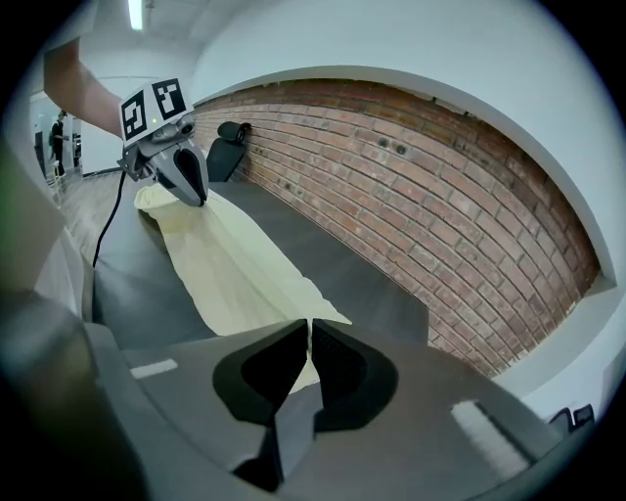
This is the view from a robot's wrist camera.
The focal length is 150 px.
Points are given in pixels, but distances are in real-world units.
line length pixel column 342, row 175 to pixel column 265, row 249: 17.3 inches
pixel column 265, row 249 depth from viewpoint: 17.3 inches
distant one of pixel column 411, row 226, pixel column 308, row 109: pixel column 308, row 109
pixel column 308, row 109 to pixel column 312, row 158 straight line: 10.9 inches
pixel column 299, row 237 depth estimate: 22.4 inches
pixel column 399, row 187–pixel column 299, row 237 distance: 16.4 inches
pixel column 399, row 187 z-depth: 18.5 inches
